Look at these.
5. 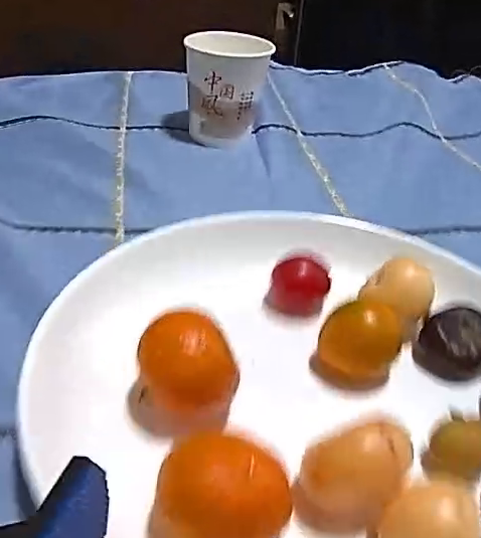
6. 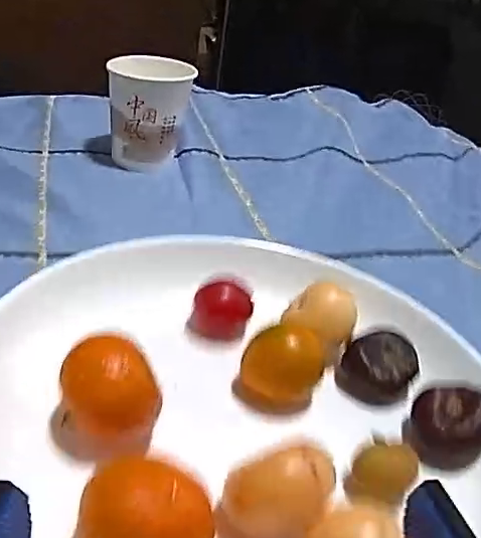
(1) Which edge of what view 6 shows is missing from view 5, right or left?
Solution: right
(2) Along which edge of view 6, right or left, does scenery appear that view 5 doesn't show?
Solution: right
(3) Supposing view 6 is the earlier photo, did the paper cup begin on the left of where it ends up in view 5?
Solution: yes
